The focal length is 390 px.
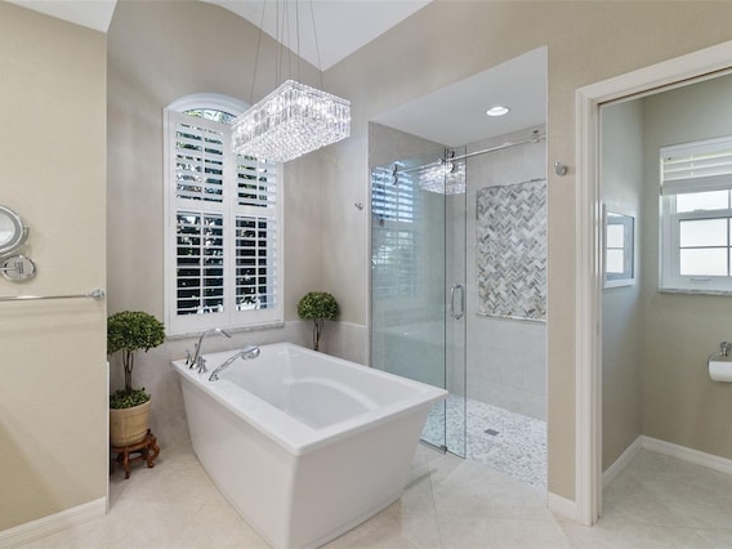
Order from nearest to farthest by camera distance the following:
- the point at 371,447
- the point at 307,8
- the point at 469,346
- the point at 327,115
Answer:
the point at 371,447 → the point at 327,115 → the point at 307,8 → the point at 469,346

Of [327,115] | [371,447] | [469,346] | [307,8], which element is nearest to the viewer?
[371,447]

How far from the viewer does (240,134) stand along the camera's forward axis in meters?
2.73

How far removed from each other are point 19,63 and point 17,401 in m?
1.72

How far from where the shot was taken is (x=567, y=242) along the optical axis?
2.16m

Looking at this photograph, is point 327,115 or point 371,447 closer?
point 371,447

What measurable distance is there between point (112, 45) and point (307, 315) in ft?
8.11

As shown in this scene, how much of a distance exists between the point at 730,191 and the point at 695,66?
1.52 m

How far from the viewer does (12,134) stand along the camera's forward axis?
2.00 meters

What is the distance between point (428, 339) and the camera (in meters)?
3.21

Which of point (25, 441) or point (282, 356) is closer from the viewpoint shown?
point (25, 441)

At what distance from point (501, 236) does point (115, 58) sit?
340 cm

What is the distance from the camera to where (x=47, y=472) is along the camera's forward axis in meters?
2.10

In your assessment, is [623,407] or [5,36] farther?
[623,407]

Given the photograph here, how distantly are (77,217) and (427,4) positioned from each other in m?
2.73

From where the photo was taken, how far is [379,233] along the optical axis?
3441 mm

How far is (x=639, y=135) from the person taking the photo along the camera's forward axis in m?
2.97

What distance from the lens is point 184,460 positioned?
2.83 m

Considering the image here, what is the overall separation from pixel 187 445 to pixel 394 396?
1.77m

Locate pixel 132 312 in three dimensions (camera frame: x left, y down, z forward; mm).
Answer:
(1601, 260, 2707)

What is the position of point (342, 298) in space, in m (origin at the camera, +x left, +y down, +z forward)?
(0.22, 0.23, 3.74)

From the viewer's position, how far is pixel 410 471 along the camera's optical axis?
2466 mm

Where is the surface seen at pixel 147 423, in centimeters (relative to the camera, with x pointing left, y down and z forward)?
(150, 103, 272)
